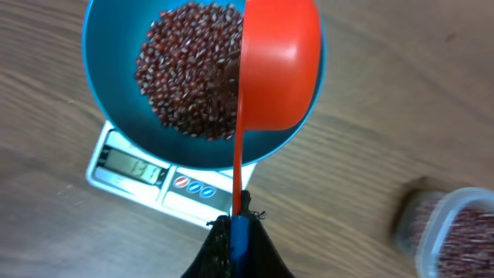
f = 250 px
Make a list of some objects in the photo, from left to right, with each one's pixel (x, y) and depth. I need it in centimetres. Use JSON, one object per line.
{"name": "blue bowl", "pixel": [114, 32], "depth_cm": 18.5}
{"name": "white kitchen scale", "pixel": [116, 167], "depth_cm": 24.7}
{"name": "clear plastic container", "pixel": [426, 252], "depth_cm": 24.0}

